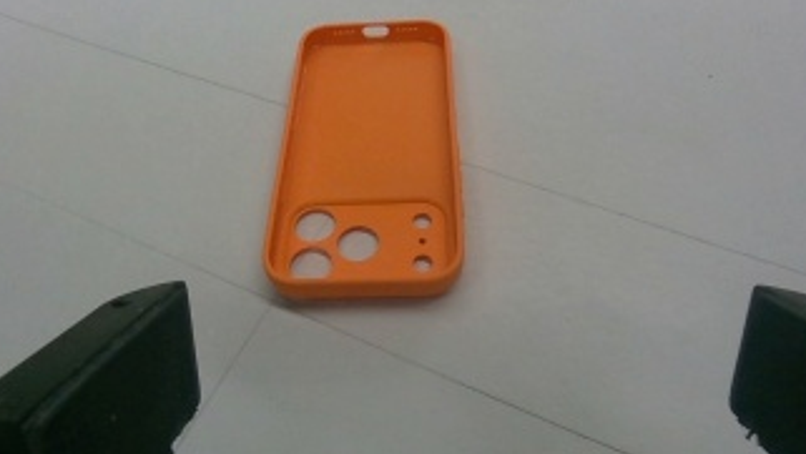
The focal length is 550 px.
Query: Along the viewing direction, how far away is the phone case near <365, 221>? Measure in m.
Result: 0.224m.
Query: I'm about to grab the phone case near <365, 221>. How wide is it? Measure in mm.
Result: 78mm.
